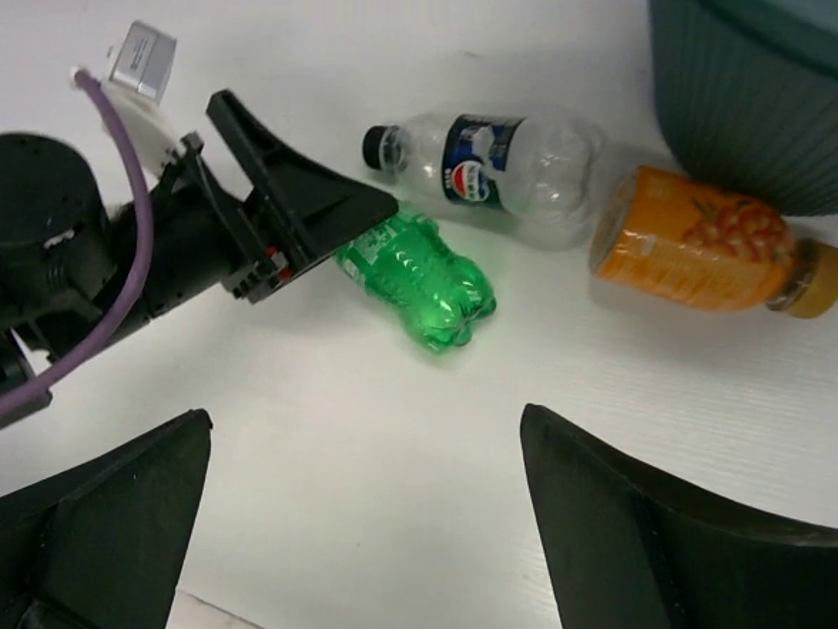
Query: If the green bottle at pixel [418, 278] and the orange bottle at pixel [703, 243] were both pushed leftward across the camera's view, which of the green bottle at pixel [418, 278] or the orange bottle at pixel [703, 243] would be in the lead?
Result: the green bottle
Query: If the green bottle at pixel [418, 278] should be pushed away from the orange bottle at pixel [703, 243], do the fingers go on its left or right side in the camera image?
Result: right
